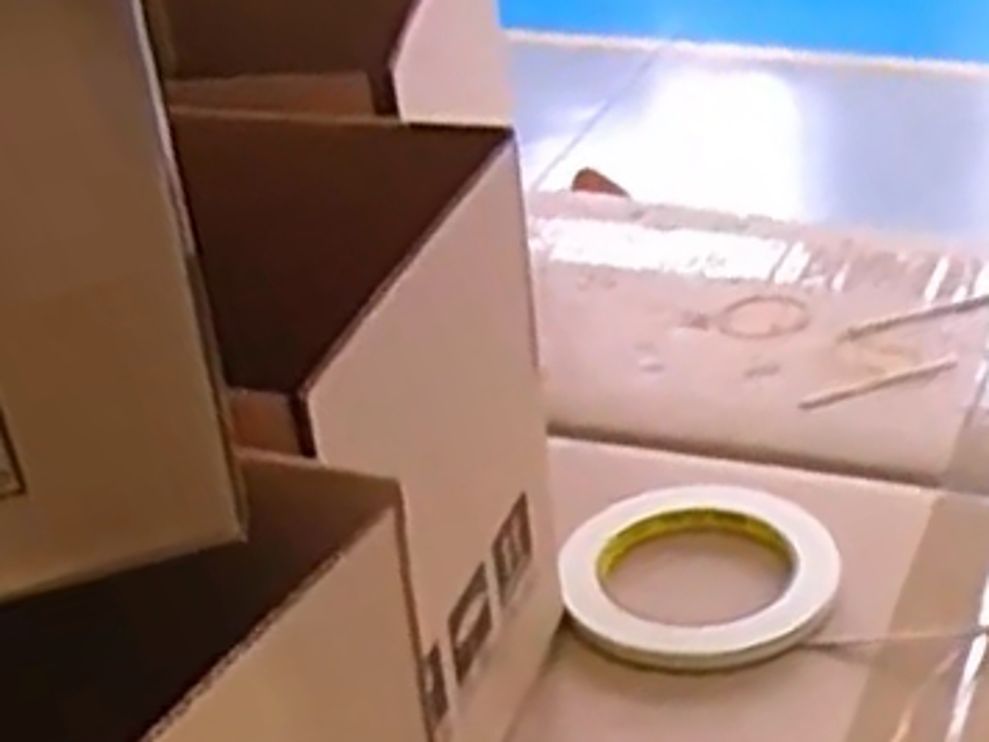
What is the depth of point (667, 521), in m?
0.680
